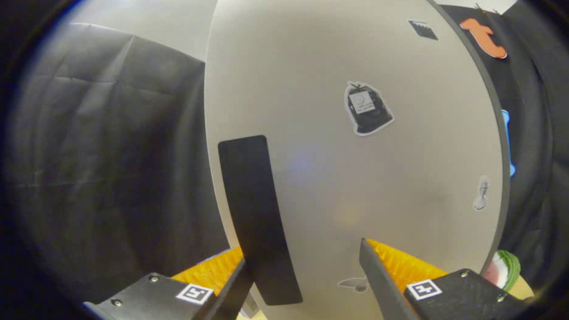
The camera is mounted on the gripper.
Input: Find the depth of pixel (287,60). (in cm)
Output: 15.3
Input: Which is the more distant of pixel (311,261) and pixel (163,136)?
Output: pixel (163,136)
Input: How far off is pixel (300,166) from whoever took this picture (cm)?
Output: 14.5
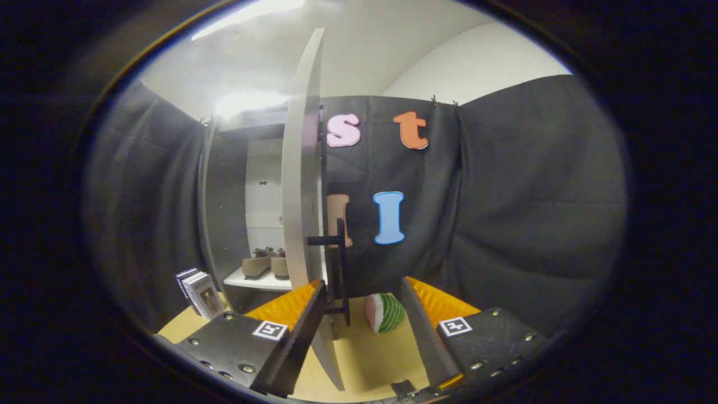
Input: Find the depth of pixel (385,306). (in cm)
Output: 66.3
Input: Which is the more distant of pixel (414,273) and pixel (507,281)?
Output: pixel (414,273)
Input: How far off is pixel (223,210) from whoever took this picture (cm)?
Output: 49.1
